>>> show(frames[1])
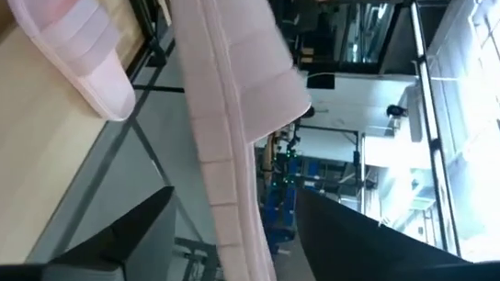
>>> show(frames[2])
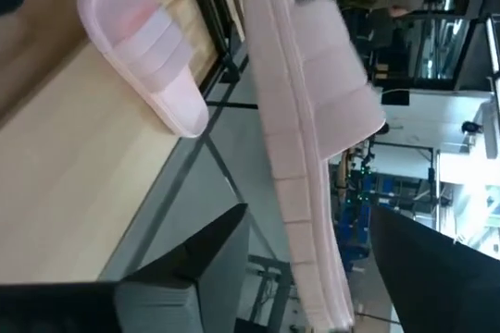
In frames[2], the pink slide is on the left.
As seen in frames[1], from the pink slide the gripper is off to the right.
